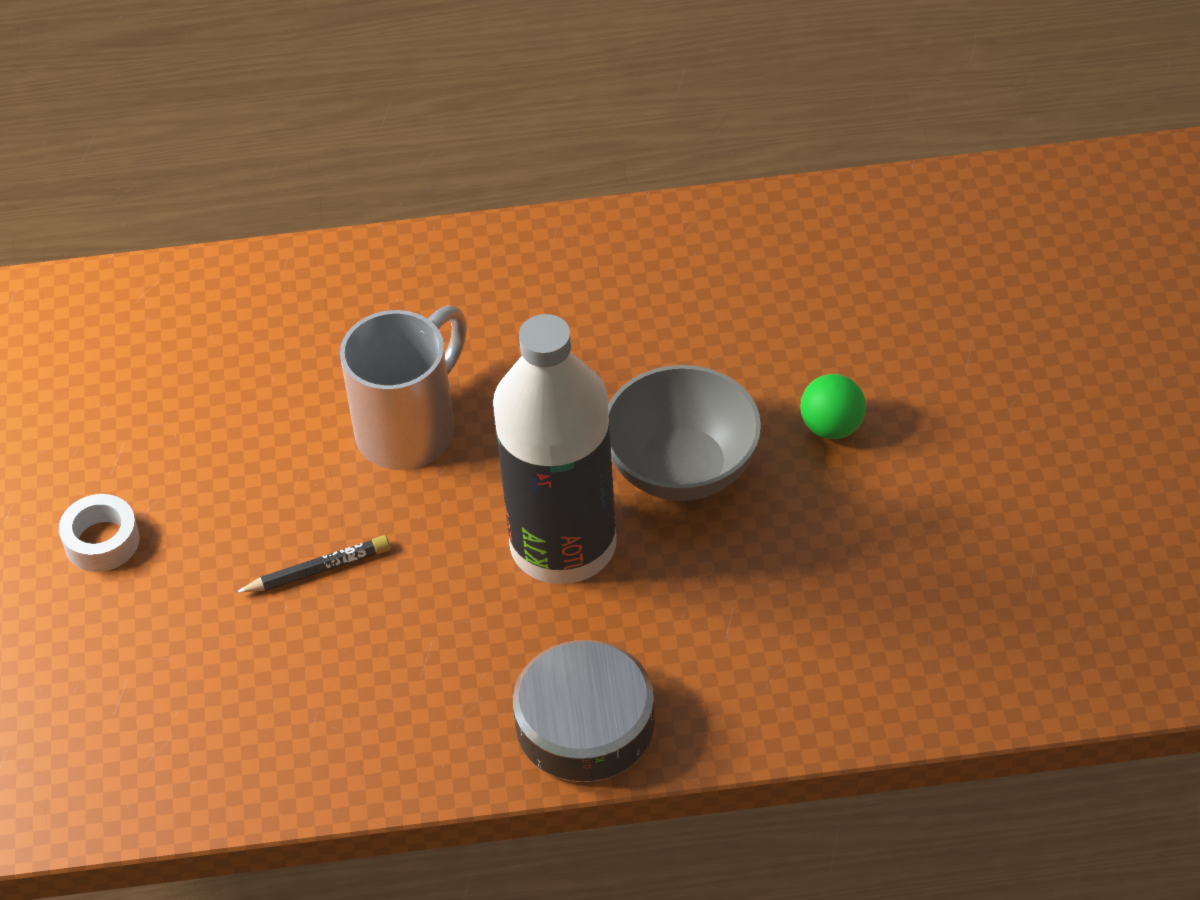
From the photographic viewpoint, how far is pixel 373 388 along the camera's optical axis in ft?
5.730

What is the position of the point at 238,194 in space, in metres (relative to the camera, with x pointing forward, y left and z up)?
(2.903, 0.382, 0.270)

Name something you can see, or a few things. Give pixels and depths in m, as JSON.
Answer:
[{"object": "ball", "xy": [833, 406], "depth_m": 1.778}, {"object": "pencil", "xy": [319, 565], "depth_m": 1.753}]

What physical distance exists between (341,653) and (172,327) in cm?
30.7

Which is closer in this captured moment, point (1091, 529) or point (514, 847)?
point (1091, 529)

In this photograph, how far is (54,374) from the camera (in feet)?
6.150

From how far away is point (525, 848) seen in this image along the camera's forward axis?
239.3 cm

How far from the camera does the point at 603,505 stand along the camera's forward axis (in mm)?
1707

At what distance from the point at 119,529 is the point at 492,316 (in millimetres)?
302

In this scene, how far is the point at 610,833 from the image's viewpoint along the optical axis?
239.9 centimetres

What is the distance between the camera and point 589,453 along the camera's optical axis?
1.656 metres

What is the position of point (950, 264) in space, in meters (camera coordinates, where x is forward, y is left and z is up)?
(1.902, -0.243, 0.128)

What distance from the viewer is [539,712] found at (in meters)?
1.644

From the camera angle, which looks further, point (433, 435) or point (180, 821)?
point (433, 435)

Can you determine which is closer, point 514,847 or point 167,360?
point 167,360

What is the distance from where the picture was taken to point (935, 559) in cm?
174.5

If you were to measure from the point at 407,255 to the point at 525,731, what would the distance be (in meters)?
0.430

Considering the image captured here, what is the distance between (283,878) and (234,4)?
1131 mm
